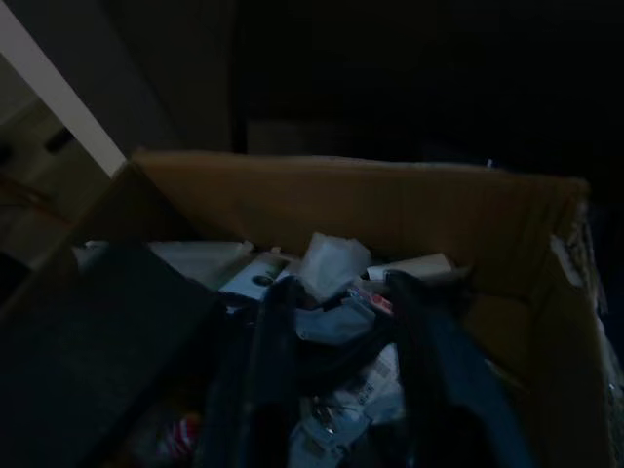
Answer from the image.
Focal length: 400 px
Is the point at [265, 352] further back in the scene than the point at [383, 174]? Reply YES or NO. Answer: NO
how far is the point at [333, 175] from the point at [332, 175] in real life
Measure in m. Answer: 0.001 metres
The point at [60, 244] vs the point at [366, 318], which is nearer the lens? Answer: the point at [366, 318]
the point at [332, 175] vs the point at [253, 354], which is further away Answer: the point at [332, 175]
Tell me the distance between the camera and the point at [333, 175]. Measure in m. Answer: 0.256 metres
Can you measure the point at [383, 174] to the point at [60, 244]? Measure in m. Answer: 0.251 metres
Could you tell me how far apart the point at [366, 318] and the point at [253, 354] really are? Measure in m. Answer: 0.163 metres
